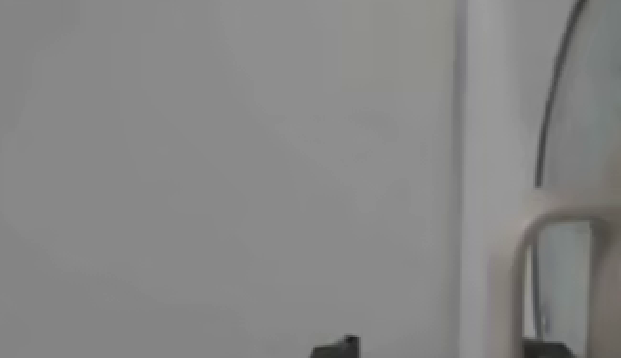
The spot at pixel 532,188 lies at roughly 329 mm from the camera.
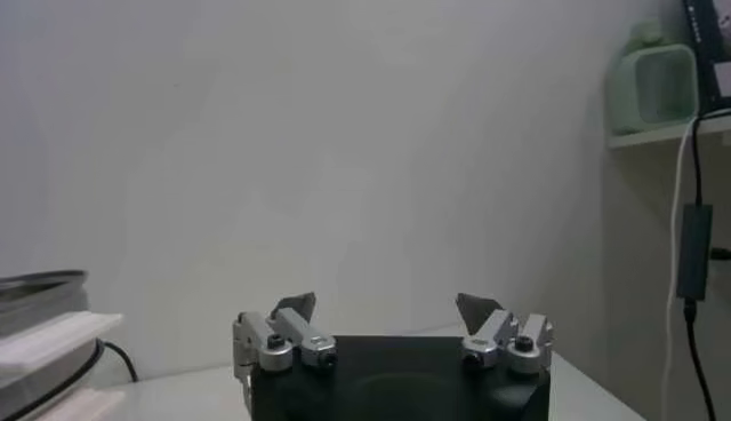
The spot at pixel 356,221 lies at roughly 621 mm from the camera.
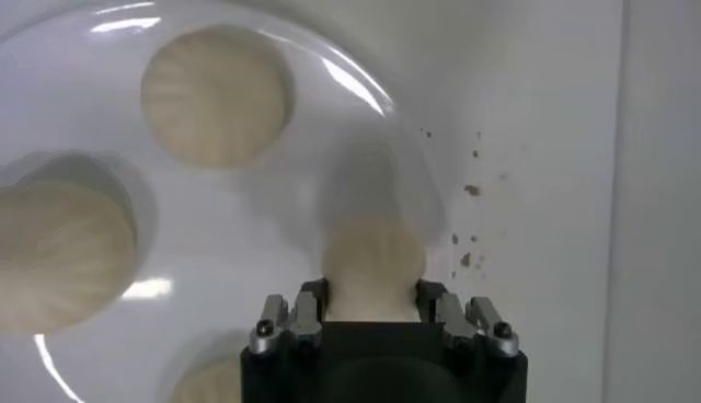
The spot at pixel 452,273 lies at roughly 300 mm from the camera.
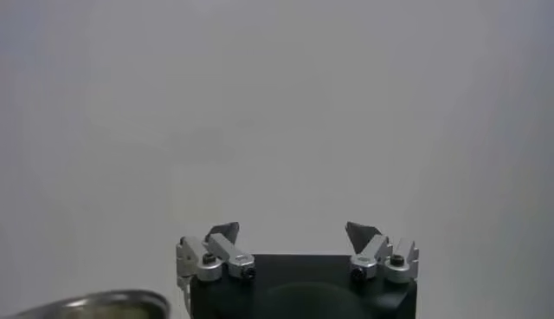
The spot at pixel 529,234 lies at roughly 460 mm from the camera.
